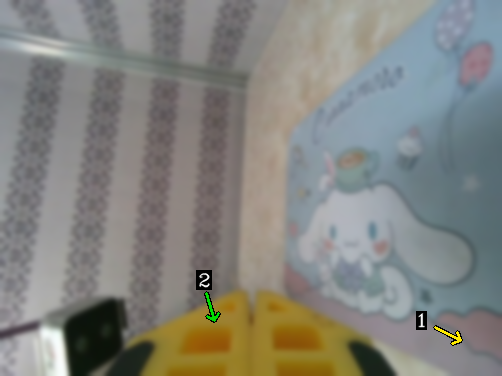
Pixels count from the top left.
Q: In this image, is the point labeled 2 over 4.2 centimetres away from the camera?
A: yes
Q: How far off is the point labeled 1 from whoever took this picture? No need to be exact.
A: 9 centimetres
